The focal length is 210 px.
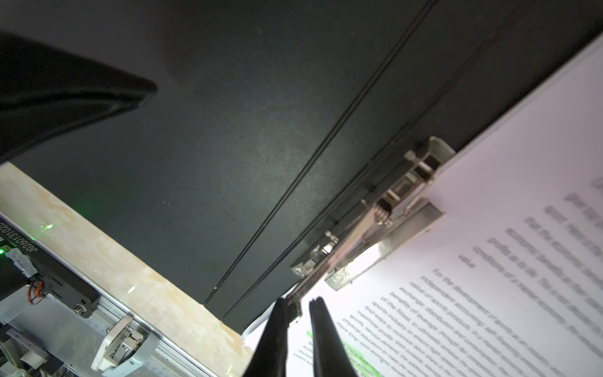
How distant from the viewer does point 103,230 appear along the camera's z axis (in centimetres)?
17.3

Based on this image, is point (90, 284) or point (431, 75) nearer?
point (431, 75)

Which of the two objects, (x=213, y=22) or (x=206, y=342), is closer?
(x=213, y=22)

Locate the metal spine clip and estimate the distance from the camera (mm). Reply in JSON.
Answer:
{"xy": [385, 209], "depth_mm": 88}

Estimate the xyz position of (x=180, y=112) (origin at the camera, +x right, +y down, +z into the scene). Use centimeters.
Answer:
(-5.8, -3.4, 10.2)

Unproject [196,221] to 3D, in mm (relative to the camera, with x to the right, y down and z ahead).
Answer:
(-66, 19, 135)

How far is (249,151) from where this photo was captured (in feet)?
0.332

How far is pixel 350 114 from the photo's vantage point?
0.081 m

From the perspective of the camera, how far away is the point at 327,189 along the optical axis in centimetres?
9.9

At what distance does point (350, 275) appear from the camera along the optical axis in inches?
4.44

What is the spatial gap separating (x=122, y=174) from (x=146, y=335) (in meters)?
0.216

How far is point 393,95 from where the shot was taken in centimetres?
7.4

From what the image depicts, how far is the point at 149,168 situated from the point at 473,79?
15.7 cm

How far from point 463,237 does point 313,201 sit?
0.064m

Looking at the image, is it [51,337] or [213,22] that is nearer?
[213,22]

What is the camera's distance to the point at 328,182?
97 mm

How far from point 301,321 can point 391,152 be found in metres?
0.121

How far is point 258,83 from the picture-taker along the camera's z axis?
85 mm
